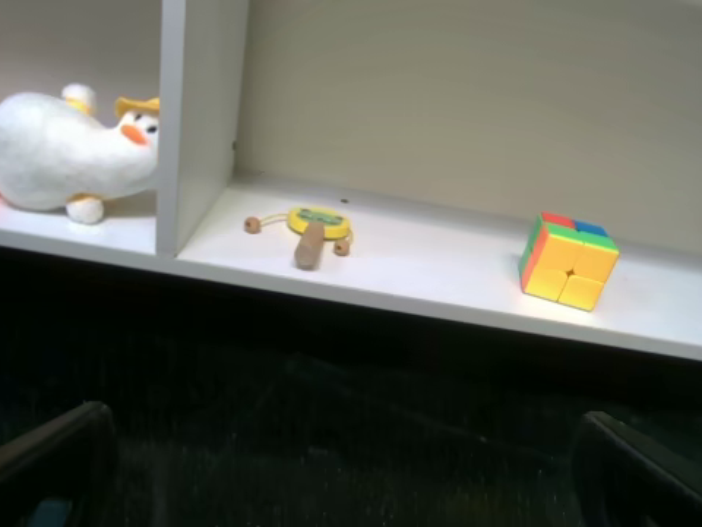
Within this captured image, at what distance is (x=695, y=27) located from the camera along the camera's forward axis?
44.0 centimetres

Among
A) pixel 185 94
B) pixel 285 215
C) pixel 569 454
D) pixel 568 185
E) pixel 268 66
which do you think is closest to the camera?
pixel 185 94

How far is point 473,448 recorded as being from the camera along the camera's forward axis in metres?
0.335

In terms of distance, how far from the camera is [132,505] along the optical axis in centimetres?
24.8

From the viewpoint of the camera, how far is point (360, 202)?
471 millimetres

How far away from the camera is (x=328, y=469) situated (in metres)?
0.295

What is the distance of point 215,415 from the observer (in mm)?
317

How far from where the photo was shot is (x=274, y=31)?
1.431ft

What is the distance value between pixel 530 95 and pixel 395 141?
135mm

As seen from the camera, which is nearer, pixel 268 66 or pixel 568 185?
pixel 268 66

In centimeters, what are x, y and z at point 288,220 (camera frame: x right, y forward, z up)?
(-5.0, 38.6, 3.5)

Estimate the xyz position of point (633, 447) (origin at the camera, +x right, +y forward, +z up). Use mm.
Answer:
(48, 81, -31)

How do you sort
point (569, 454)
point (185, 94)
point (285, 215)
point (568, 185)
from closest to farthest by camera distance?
point (185, 94) → point (569, 454) → point (285, 215) → point (568, 185)

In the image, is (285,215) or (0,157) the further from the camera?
(285,215)

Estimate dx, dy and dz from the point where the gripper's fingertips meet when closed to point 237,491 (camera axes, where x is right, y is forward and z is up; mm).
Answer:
(-63, 169, -98)

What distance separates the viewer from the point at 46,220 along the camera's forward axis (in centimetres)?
32.3

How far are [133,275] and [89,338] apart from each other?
0.107 metres

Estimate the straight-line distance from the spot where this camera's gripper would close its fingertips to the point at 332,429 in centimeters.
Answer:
24.2

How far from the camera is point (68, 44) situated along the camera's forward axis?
43.6 cm

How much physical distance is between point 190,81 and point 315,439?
0.240 metres

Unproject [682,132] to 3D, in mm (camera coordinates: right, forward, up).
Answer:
(330, 480, 131)

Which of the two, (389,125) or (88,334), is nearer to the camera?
(88,334)

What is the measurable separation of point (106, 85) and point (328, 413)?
0.368 m

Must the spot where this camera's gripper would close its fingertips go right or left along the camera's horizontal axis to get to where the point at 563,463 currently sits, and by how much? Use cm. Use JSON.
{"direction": "right", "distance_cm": 15.2}

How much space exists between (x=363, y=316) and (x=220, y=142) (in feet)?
0.683

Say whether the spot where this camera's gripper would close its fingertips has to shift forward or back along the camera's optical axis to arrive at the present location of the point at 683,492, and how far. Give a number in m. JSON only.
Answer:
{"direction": "back", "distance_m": 0.033}

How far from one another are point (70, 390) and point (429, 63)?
399mm
